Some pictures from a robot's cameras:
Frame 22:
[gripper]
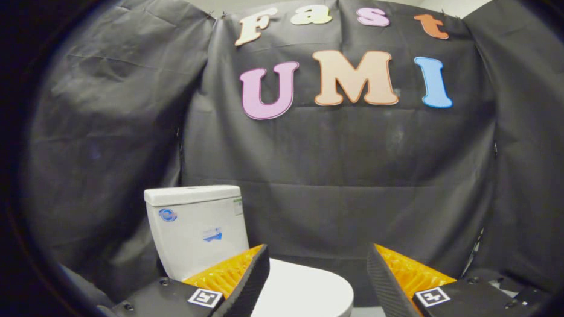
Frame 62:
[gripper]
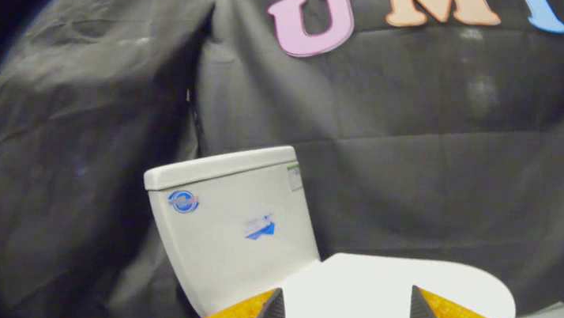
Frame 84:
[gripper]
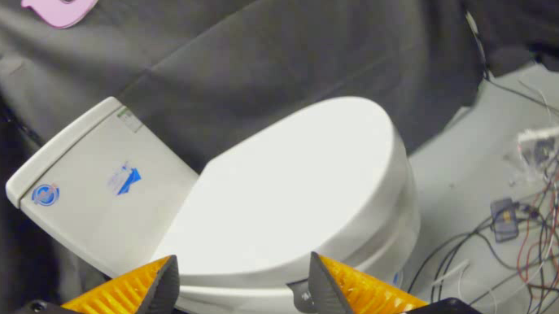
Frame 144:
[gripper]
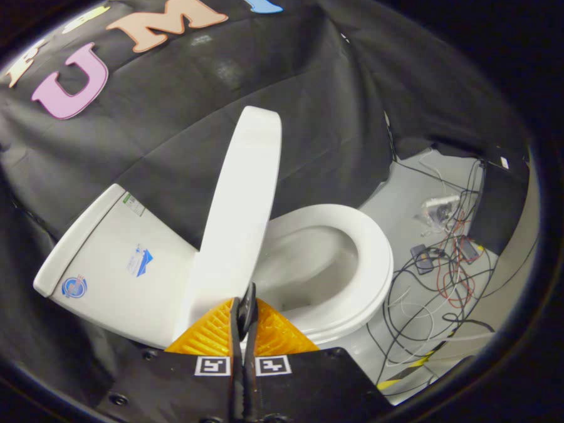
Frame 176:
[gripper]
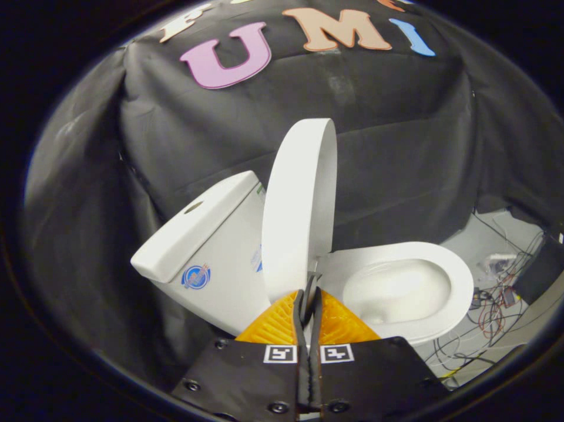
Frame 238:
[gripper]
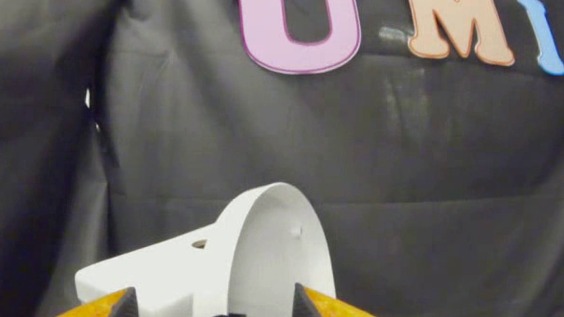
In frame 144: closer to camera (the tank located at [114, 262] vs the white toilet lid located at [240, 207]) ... the white toilet lid
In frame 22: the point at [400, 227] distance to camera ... 26.1 inches
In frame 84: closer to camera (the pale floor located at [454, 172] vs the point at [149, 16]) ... the point at [149, 16]
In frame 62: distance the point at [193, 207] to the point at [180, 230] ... 2.0 inches
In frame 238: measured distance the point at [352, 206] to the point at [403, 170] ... 5.8 inches
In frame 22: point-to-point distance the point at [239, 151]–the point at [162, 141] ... 15.4 inches
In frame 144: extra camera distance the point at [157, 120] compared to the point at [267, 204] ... 13.5 inches
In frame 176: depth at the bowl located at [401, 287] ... 14.7 inches
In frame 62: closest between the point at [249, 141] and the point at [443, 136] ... the point at [443, 136]
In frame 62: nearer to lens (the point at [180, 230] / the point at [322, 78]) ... the point at [180, 230]
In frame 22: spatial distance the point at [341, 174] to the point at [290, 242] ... 16.2 inches
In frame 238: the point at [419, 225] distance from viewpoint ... 26.1 inches
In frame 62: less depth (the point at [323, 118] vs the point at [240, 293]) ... the point at [240, 293]
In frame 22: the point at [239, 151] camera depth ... 35.4 inches
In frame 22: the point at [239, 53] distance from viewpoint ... 36.9 inches
